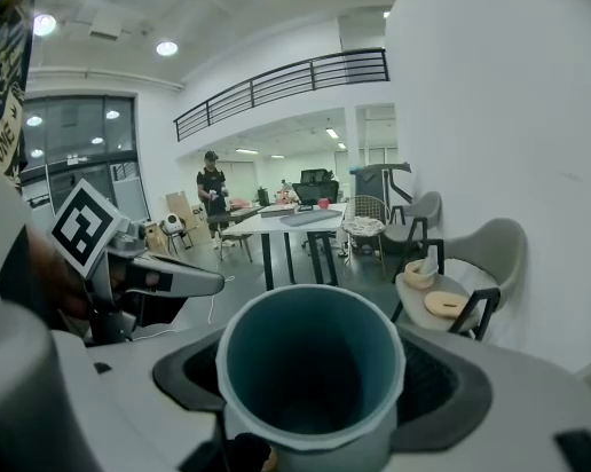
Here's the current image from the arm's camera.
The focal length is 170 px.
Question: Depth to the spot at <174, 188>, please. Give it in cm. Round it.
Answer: Around 494 cm.

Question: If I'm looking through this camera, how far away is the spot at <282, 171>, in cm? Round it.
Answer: That's 576 cm.

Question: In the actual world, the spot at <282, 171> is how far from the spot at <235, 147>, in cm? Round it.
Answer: approx 179 cm

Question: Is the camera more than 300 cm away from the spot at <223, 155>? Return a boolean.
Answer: true

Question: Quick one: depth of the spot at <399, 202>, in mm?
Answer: I'd estimate 1689 mm.

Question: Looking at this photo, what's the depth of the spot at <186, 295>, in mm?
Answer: Roughly 172 mm.

